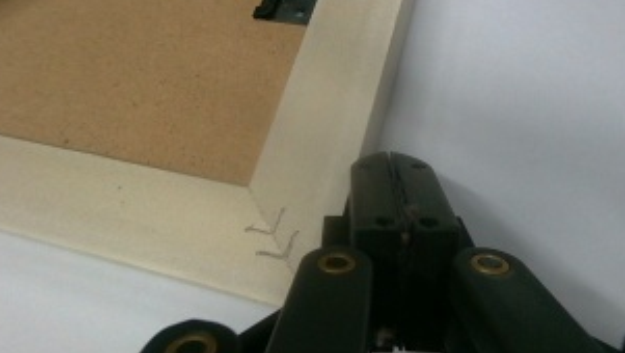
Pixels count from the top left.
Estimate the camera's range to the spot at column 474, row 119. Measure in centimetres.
14.1 centimetres
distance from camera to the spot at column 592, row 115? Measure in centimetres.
13.3 centimetres
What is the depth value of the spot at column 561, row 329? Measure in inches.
2.2 inches
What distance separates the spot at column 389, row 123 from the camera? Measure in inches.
5.4 inches
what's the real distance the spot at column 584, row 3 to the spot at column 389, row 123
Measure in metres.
0.083 metres
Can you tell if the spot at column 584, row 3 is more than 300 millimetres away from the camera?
no
